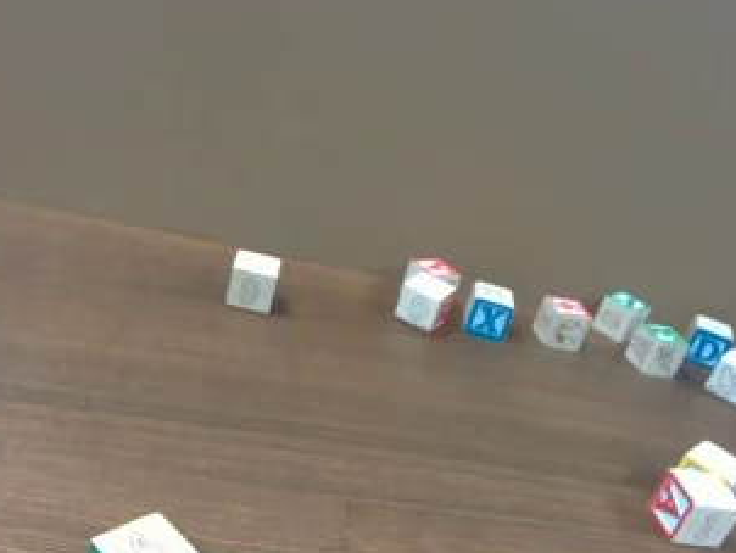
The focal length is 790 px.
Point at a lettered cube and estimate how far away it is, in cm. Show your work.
Pixel: (695, 510)
Edges: (673, 539), (714, 479)
Size in the image = √((714 - 673)² + (539 - 479)²) = 73 px
Actual size ≈ 4.0 cm
Depth = focal length · actual size / size in the image = 790 · 4.0 / 73 = 43.3 cm
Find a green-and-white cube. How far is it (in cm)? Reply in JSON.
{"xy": [625, 313], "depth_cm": 62.3}
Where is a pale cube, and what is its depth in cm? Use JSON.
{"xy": [257, 269], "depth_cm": 51.8}
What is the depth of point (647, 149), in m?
0.595
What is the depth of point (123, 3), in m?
0.529
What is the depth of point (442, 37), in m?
0.547
